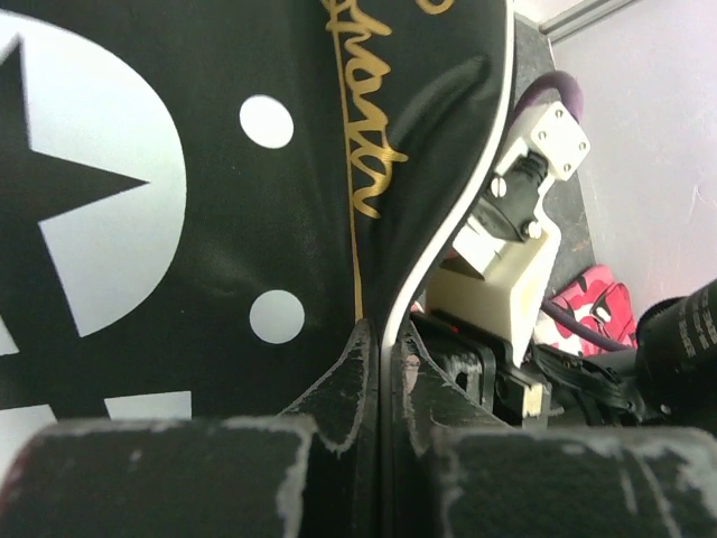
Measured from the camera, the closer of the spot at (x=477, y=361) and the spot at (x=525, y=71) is the spot at (x=477, y=361).
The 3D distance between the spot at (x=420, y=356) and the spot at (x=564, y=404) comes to 0.097 metres.
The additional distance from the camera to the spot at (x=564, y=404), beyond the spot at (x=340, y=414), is 0.096 metres.
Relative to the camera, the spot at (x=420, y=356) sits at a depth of 0.109 metres.
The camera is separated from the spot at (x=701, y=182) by 0.612 metres.
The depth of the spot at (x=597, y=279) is 0.638 metres.
